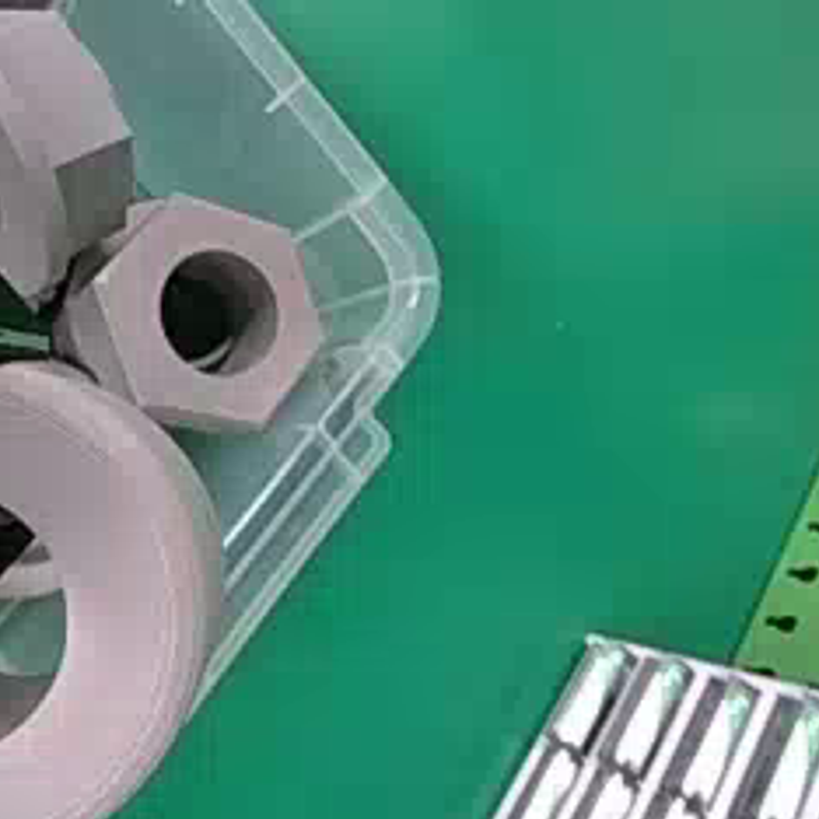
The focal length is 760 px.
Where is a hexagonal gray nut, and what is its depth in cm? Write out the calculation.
Location: (201, 243)
Endpoints: (115, 256), (300, 376)
Size in pixels = sqrt((300 - 115)**2 + (376 - 256)**2) = 221 px
Physical size ~ 8.7 cm
Distance from the camera = focal length * physical size / size in pixels = 760 * 8.7 / 221 = 29.9 cm
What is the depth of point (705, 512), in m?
0.611
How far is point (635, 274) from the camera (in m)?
0.583
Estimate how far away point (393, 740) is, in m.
0.457
